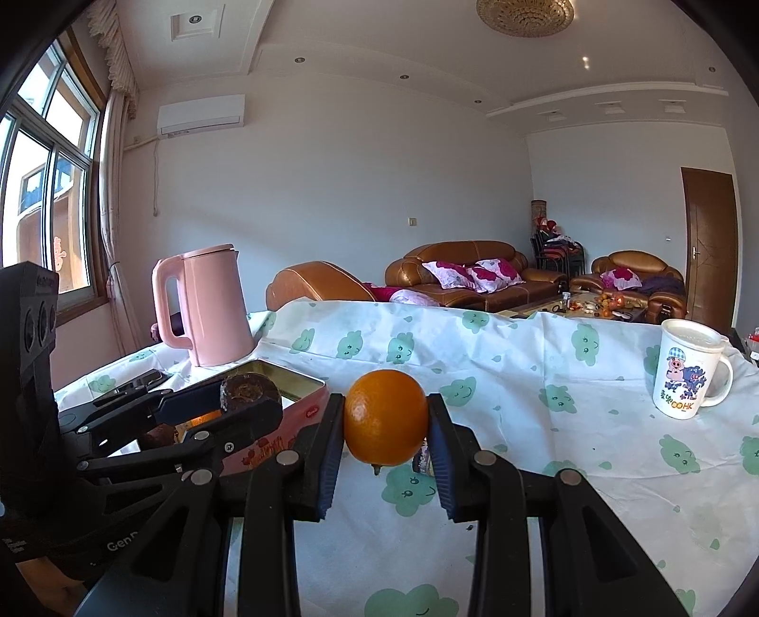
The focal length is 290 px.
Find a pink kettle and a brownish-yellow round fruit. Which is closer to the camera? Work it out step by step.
Pink kettle: pixel (212, 305), depth ≈ 45.9 cm
Brownish-yellow round fruit: pixel (385, 418), depth ≈ 10.1 cm
Comparison: 10.1 < 45.9
Answer: brownish-yellow round fruit
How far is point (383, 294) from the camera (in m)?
1.746
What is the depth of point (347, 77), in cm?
224.3
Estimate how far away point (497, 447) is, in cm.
23.5
